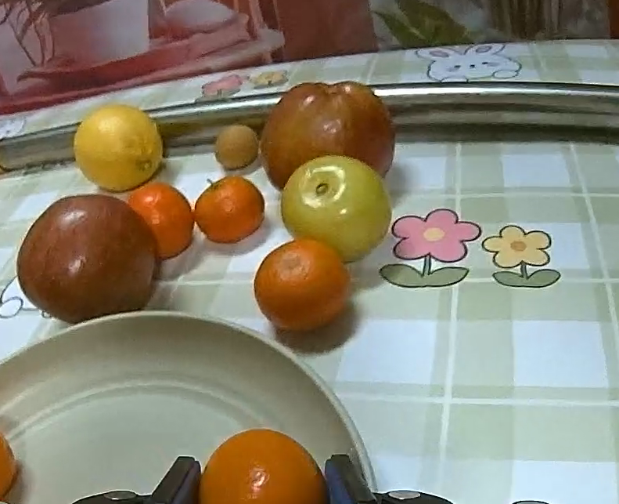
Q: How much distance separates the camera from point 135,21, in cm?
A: 67.6 cm
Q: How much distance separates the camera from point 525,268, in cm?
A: 23.8 cm
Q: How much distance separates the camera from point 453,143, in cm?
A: 32.6 cm
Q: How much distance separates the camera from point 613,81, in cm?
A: 35.9 cm
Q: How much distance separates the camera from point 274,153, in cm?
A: 28.7 cm
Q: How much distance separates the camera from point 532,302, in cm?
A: 22.3 cm
